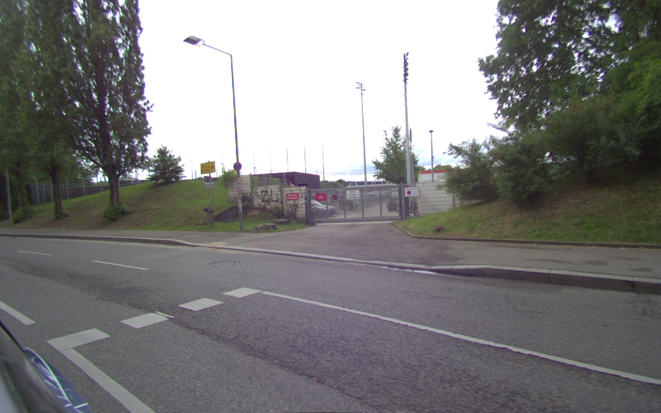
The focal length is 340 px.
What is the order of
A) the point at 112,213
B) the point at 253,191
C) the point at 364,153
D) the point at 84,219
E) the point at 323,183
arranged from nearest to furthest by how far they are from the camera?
the point at 253,191, the point at 112,213, the point at 84,219, the point at 323,183, the point at 364,153

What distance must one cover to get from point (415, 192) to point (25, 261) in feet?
52.1

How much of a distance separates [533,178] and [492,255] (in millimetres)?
4396

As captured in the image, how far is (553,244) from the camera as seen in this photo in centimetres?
825

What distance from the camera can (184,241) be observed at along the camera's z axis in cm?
1314

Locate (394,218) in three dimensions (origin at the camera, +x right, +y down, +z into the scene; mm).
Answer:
(3733, 696, 18626)

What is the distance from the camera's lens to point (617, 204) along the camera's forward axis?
8937mm

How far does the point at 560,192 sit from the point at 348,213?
10.5 m

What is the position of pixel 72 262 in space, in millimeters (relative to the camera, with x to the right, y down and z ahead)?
(-6680, 1479, 9084)

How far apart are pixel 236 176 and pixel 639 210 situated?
767 inches

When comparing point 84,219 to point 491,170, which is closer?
point 491,170

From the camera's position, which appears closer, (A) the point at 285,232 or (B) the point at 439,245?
(B) the point at 439,245

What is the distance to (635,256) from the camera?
6503mm

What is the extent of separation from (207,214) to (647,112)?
18.0 meters

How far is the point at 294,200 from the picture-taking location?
65.7 feet

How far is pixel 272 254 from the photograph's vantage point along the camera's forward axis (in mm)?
9758

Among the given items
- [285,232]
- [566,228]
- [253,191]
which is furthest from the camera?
[253,191]

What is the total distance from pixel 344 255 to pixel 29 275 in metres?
7.10

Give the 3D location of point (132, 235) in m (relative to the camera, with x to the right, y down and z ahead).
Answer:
(-8.74, 1.35, 15.56)

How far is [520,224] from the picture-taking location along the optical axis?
9.84 meters

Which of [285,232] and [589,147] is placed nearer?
[589,147]

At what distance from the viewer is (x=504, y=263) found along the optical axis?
653 centimetres

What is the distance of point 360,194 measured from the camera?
1897 centimetres
